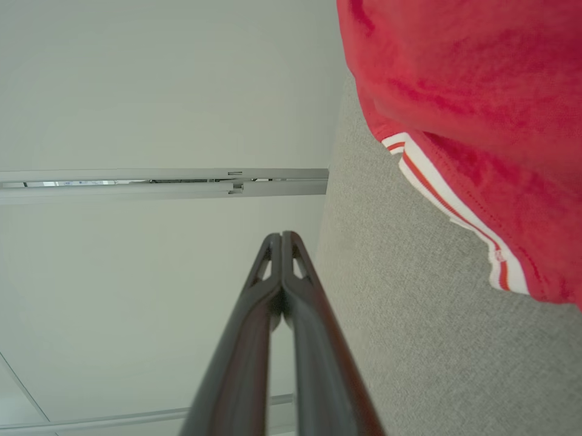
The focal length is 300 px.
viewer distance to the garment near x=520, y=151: 11.1 cm
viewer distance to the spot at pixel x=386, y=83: 16.5 cm
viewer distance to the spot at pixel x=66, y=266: 76.9 cm
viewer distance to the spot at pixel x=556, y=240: 11.7 cm
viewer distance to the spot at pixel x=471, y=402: 18.4 cm
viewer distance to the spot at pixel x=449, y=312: 20.1 cm
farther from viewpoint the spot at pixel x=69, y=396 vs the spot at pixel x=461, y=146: The spot at pixel x=69, y=396
